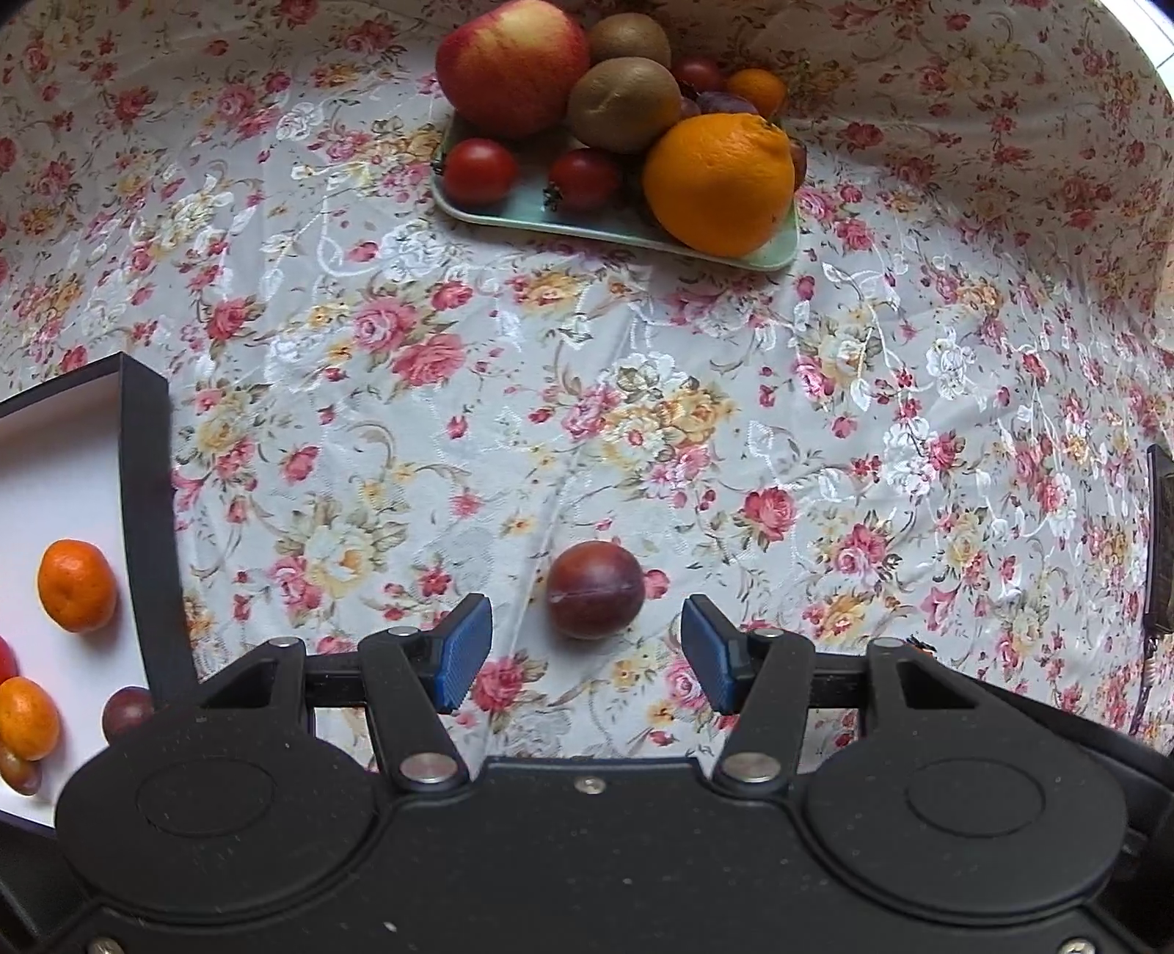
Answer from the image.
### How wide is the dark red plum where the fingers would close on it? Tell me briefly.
About 35 mm, judging by the image.

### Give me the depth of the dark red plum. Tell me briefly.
The dark red plum sits about 186 mm away.

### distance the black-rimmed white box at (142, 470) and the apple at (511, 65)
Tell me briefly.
Close to 228 mm.

